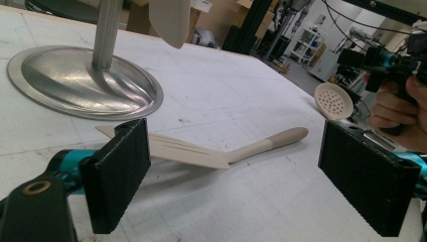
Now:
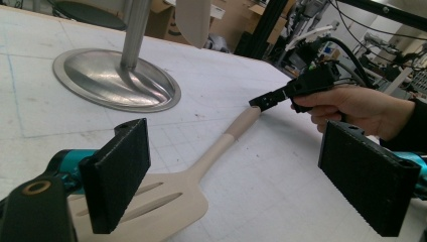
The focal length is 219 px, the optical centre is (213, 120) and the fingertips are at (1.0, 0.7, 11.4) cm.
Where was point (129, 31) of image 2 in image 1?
[99, 26]
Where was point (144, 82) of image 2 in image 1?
[121, 83]
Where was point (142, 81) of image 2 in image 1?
[118, 82]
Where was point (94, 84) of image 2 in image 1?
[59, 88]
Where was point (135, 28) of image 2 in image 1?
[106, 23]
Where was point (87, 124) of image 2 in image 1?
[46, 139]
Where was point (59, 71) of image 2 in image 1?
[15, 73]
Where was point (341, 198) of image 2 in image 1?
[340, 202]
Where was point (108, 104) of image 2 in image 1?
[75, 112]
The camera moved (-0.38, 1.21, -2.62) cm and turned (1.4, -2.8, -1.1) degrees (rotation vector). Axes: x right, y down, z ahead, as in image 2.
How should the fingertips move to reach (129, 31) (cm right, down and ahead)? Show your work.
In image 1: (99, 26)
Lens distortion: small
With the camera's turn undone = (99, 26) rotated by (-1.4, 2.8, 1.1) degrees = (115, 32)
Disparity in x = 115 - 129 = -14 px
Pixels from centre = 115 - 213 = -98 px
Depth = (focal length · move right - pixels from centre · move ahead) / disparity = (219 · (-0.38) - (-98) · (-2.62)) / (-14) = (-83.22 - 256.76) / (-14) = -339.98 / (-14) = 24.3 cm
Right of the camera = (x - centre x) · depth / focal length = (129 - 213) · 24.3 / 219 = -9.3 cm
Down from the camera = (y - centre y) · depth / focal length = (31 - 120) · 24.3 / 219 = -9.9 cm
From the fingertips = (right, down, depth) - fingertips = (-9.3, -9.9, 24.3) - (1.0, 0.7, 11.4) = (-10.3, -10.6, 12.9) cm
Is that point where the fingertips would close? no
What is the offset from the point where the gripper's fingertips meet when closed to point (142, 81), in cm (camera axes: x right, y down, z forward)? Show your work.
In image 1: (118, 82)
Lens distortion: small
With the camera's turn undone = (118, 82) rotated by (-1.4, 2.8, 1.1) degrees = (131, 87)
Disparity in x = 131 - 142 = -11 px
Pixels from centre = 131 - 213 = -82 px
Depth = (focal length · move right - pixels from centre · move ahead) / disparity = (219 · (-0.38) - (-82) · (-2.62)) / (-11) = (-83.22 - 214.84) / (-11) = -298.06 / (-11) = 27.1 cm
Right of the camera = (x - centre x) · depth / focal length = (142 - 213) · 27.1 / 219 = -8.8 cm
Down from the camera = (y - centre y) · depth / focal length = (81 - 120) · 27.1 / 219 = -4.8 cm
From the fingertips = (right, down, depth) - fingertips = (-8.8, -4.8, 27.1) - (1.0, 0.7, 11.4) = (-9.8, -5.5, 15.7) cm
Is that point where the fingertips would close? no
